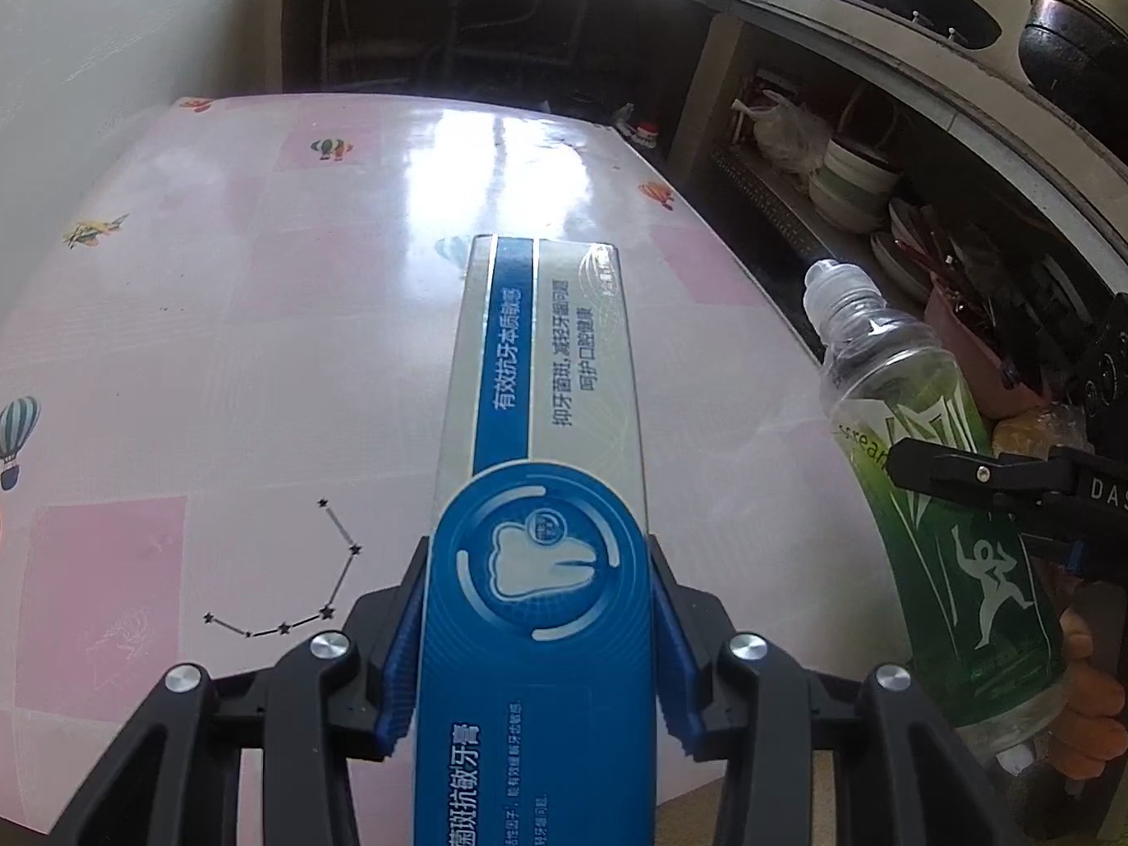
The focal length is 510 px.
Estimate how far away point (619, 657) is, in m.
0.089
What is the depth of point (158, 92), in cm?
42.3
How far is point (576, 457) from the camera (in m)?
0.111
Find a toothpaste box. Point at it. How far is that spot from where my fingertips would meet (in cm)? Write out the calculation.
Where the fingertips would meet: at (528, 561), depth ≈ 13.1 cm
Toothpaste box: at (536, 712), depth ≈ 8.2 cm
Forward = object depth − fingertip depth = 8.2 − 13.1 = -4.9 cm
Right of the fingertips ≈ 0.2 cm
Down from the fingertips ≈ 1.7 cm
Straight-line distance = √(forward² + right² + down²) = √((-4.9)² + 0.2² + 1.7²) = 5.2 cm
